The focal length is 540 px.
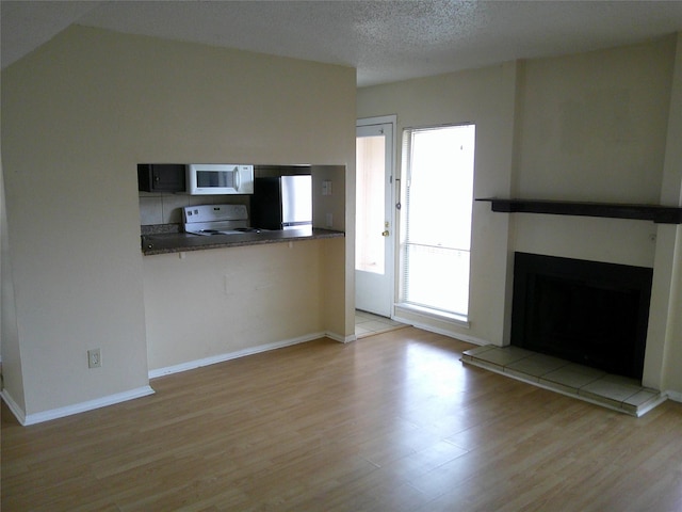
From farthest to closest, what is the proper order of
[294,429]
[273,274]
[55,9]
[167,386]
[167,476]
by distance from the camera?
1. [273,274]
2. [167,386]
3. [294,429]
4. [167,476]
5. [55,9]

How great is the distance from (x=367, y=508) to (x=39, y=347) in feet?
7.34

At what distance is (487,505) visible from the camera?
254 cm

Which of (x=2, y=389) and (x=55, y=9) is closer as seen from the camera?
(x=55, y=9)

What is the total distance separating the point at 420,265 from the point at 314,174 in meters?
1.43

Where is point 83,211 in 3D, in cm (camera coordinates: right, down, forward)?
(-162, -28, 338)

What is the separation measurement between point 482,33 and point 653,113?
4.40 ft

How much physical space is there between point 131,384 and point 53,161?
5.15ft

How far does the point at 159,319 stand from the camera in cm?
410

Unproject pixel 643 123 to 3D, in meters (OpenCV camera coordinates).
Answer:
(2.13, -0.93, 3.77)

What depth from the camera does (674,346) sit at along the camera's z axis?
12.2ft

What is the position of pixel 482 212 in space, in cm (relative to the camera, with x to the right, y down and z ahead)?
(125, -38, 476)

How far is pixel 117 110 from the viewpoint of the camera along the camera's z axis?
11.3ft

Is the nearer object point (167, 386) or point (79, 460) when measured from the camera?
point (79, 460)

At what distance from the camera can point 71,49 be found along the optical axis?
3234 mm

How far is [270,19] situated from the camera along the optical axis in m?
3.17

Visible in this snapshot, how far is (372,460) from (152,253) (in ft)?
6.52

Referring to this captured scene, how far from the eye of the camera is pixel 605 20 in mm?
3213

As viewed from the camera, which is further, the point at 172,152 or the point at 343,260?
the point at 343,260

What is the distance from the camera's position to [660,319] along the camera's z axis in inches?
145

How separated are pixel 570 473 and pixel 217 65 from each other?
3418 millimetres

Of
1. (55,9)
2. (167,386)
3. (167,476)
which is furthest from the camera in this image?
(167,386)

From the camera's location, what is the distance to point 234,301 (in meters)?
4.51
